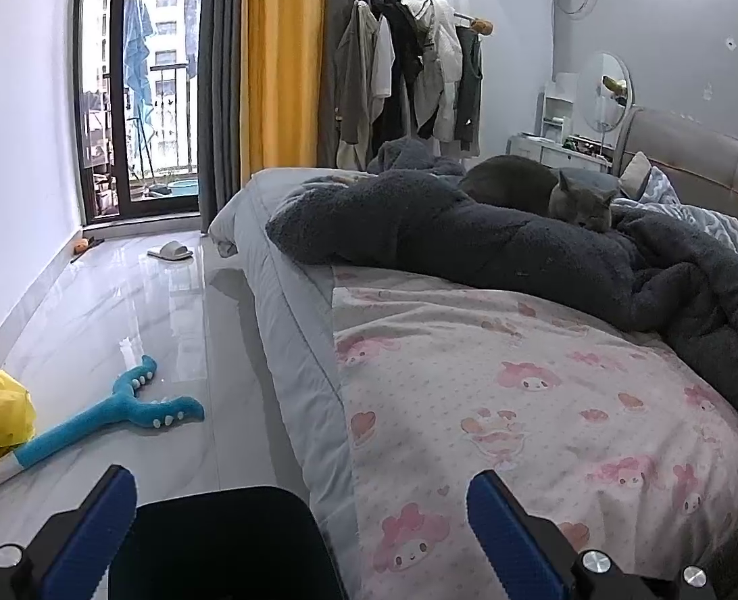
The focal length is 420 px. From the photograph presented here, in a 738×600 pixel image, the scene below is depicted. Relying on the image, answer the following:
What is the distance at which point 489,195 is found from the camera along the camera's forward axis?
0.715m

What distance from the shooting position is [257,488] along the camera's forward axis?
0.406 m

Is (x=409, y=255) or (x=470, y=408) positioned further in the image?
(x=409, y=255)

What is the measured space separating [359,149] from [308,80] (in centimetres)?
45.2

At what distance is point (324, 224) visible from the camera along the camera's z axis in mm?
539

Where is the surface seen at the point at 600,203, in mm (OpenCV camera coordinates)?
(385, -167, 598)

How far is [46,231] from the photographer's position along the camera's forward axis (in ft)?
4.616

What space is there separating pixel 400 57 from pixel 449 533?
2.081 meters

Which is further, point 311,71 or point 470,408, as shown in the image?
point 311,71

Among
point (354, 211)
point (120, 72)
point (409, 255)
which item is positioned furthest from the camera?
point (120, 72)

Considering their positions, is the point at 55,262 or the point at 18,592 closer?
the point at 18,592

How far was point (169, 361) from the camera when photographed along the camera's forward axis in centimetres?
104.8

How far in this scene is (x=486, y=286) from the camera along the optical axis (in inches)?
22.86

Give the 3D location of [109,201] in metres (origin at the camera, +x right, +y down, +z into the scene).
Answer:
(-1.502, -0.642, 2.087)

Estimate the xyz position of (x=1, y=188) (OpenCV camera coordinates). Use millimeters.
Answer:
(-1221, -448, 978)

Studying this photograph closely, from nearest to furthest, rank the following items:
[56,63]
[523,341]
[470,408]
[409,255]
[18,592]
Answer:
[18,592] → [470,408] → [523,341] → [409,255] → [56,63]

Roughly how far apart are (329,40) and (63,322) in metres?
1.799

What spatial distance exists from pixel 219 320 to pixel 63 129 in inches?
57.47

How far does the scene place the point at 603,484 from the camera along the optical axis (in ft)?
0.822

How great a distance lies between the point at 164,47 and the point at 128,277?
2.149m

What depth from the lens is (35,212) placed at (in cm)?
128.3

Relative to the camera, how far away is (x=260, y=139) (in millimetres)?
1939

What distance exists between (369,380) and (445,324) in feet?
0.383
